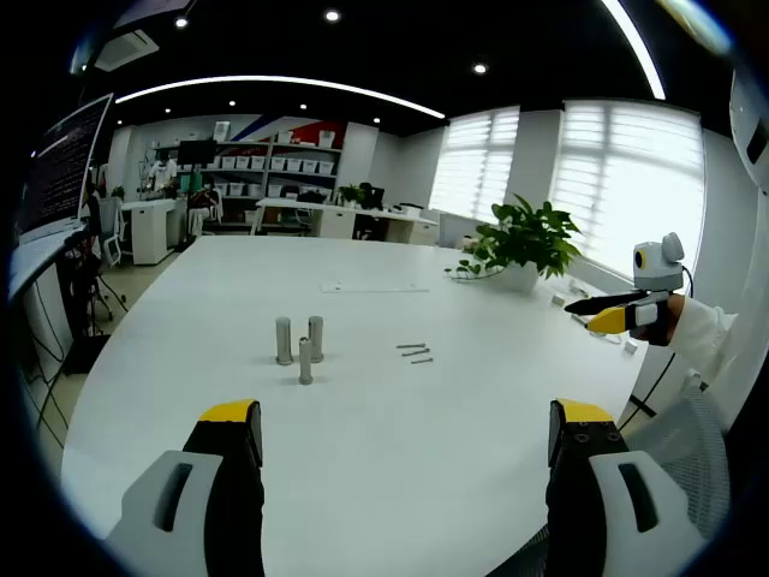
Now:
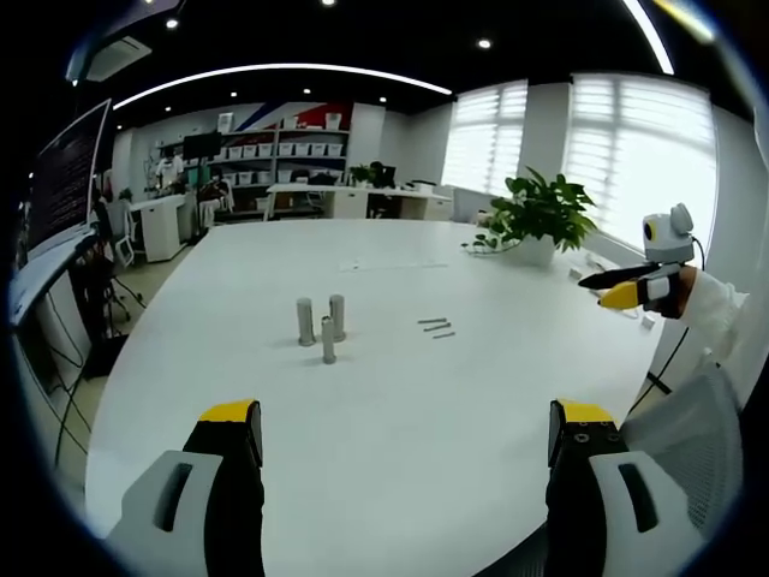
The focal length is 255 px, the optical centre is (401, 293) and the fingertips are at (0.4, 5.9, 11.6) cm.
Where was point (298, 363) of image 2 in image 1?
[275, 382]
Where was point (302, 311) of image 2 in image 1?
[281, 330]
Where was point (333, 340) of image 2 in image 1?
[311, 361]
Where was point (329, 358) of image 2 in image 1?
[306, 379]
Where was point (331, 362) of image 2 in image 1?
[307, 383]
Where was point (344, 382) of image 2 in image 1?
[322, 402]
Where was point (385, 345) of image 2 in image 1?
[362, 368]
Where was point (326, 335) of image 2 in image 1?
[303, 356]
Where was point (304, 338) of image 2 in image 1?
[282, 357]
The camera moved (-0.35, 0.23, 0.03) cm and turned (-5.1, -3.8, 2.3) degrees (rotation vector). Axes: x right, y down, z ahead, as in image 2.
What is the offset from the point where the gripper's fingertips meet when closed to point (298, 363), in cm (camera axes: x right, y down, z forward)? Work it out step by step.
Match in image 1: (275, 382)
Lens distortion: too large to triangulate
Depth by eye ≈ 29.4 cm
Right of the camera ≈ -12.9 cm
Down from the camera ≈ 8.9 cm
Offset = (right, down, depth) - fingertips = (-12.9, 8.9, 29.4) - (0.4, 5.9, 11.6) = (-13.3, 3.0, 17.8) cm
Between the fingers? no
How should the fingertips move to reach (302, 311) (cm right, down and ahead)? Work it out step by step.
Match in image 1: (281, 330)
Lens distortion: small
Without the rotation = (281, 330) rotated by (5.1, 3.8, -2.3) degrees = (303, 311)
Parallax in x = 303 - 302 = 1 px, too small to triangulate
Depth by eye ≈ 30.7 cm
Right of the camera ≈ -12.6 cm
Down from the camera ≈ 2.4 cm
Offset = (right, down, depth) - fingertips = (-12.6, 2.4, 30.7) - (0.4, 5.9, 11.6) = (-13.0, -3.5, 19.1) cm
Between the fingers? no
